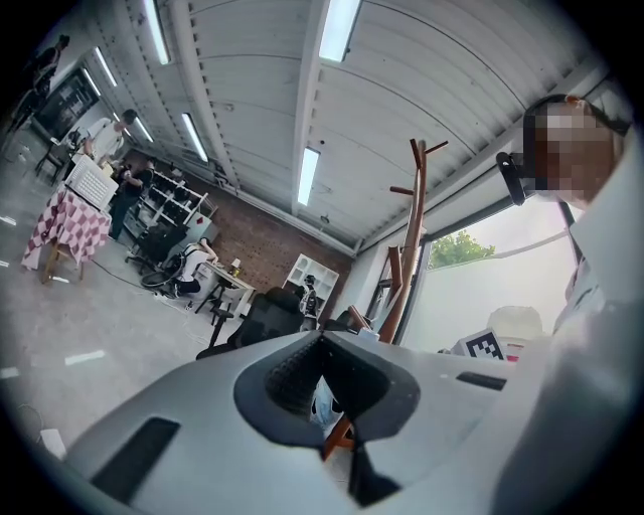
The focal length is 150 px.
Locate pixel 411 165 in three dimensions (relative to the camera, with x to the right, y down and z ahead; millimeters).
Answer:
(1089, -1119, 1516)

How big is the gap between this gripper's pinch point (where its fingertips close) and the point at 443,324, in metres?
1.771

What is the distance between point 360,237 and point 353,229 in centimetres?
31.7

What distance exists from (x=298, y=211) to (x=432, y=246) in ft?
10.015

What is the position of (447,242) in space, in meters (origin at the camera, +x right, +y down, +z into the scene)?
(1.635, -0.193, 1.634)

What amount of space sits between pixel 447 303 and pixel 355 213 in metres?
2.182

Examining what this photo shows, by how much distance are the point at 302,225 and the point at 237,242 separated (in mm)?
1654

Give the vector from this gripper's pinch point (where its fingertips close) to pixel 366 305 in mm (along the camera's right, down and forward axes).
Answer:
(796, 782, 2432)

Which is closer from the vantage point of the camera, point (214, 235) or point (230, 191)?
point (214, 235)

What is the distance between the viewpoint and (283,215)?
3.533 m

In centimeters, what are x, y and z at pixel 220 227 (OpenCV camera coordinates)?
(-256.8, -77.1, 346.5)

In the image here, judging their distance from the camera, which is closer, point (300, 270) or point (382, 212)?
point (382, 212)

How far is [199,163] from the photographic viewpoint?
10.038 ft

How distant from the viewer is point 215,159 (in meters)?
2.846

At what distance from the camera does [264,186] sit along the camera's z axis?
3.384m

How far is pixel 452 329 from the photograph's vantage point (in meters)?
1.097

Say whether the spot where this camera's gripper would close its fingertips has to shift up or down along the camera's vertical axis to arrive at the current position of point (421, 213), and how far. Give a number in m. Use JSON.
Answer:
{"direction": "up", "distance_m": 0.157}

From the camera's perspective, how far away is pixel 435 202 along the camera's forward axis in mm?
1577

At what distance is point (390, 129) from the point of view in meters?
1.256

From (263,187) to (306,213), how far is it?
1.277 metres

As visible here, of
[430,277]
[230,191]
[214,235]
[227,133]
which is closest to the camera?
[430,277]

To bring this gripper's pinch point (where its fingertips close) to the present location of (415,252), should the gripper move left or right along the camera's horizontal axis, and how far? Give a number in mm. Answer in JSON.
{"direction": "right", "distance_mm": 185}

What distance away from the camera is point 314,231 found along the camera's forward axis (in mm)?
3588

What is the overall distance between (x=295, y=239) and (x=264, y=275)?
1149 mm

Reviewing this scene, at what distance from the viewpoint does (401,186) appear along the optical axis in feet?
6.066

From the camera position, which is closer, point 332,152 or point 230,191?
point 332,152

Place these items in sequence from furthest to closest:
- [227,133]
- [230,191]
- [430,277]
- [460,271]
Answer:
1. [230,191]
2. [227,133]
3. [430,277]
4. [460,271]
